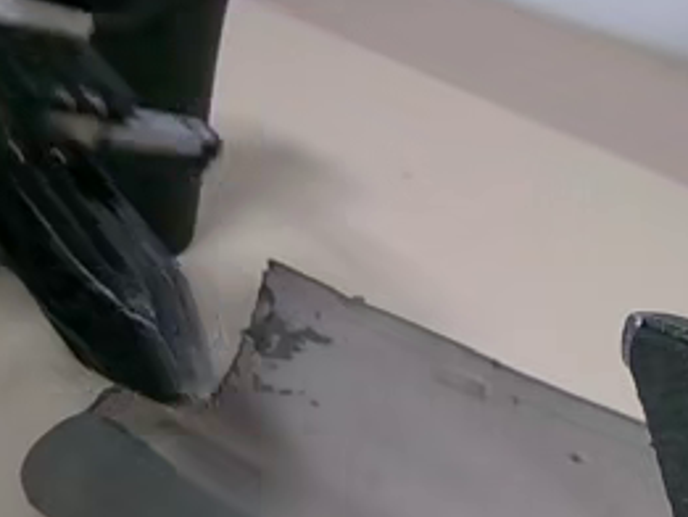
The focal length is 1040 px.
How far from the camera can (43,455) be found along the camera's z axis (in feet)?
0.98

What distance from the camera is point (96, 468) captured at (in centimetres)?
29.9

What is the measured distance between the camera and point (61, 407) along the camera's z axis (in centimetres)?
32.2

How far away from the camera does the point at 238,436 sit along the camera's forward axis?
1.044 feet

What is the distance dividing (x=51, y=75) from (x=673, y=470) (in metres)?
0.18

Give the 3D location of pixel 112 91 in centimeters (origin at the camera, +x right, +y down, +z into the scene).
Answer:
(-5.8, -4.2, 25.8)

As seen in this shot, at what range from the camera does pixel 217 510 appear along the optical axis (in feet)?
0.95

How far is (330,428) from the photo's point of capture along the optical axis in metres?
0.33

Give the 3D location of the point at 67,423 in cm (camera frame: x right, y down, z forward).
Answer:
(-8.5, 5.1, 31.4)

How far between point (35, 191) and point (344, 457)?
0.13 metres

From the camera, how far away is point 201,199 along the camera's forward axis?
47.2cm

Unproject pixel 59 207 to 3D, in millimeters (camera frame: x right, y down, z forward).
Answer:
(-64, -12, 228)

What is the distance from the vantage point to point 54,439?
306mm

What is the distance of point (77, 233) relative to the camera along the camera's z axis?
226 mm
